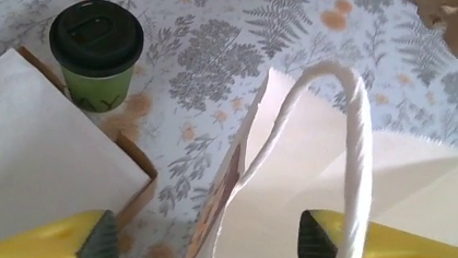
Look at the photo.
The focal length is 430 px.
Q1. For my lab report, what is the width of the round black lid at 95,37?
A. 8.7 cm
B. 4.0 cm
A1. A

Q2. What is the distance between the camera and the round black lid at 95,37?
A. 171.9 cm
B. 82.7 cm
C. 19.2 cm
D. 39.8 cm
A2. D

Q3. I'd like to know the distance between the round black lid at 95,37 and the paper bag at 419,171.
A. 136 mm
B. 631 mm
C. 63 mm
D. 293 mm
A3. D

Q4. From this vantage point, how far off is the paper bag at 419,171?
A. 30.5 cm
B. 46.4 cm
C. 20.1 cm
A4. C

